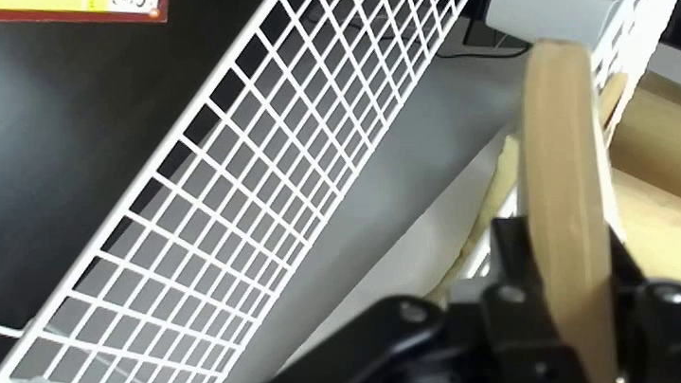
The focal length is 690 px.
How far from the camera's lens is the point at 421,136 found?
114.1cm

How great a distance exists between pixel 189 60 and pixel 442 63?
70.5 centimetres

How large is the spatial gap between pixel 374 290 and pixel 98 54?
0.44 m

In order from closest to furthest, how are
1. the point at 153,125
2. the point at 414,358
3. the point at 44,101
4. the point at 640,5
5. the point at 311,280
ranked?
the point at 414,358 < the point at 640,5 < the point at 44,101 < the point at 153,125 < the point at 311,280

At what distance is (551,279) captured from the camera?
0.14 meters

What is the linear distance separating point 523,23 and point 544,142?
912mm

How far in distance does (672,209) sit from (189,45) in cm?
52.8

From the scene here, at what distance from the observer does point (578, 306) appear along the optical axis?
136 millimetres

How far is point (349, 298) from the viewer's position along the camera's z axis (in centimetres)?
86.8

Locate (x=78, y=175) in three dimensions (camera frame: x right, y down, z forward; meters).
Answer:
(-0.229, -0.014, 0.643)

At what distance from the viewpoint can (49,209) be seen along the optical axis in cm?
63.3

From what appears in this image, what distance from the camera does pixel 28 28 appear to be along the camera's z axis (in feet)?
1.75

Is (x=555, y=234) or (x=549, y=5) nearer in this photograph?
(x=555, y=234)

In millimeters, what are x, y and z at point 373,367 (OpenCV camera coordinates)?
(5, 26, 104)

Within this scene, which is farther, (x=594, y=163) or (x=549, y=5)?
(x=549, y=5)

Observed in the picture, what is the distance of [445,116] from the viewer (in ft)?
3.89

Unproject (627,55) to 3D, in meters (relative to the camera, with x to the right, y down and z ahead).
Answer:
(0.198, -0.094, 0.459)

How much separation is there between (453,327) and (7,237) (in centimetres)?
56.7

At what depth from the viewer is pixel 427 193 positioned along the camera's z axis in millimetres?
1025

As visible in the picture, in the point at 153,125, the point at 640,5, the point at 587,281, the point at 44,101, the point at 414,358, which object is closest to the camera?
the point at 414,358

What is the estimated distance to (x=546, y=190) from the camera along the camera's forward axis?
0.15 metres

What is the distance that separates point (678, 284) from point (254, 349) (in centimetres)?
72.6

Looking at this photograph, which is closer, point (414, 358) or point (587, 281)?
point (414, 358)
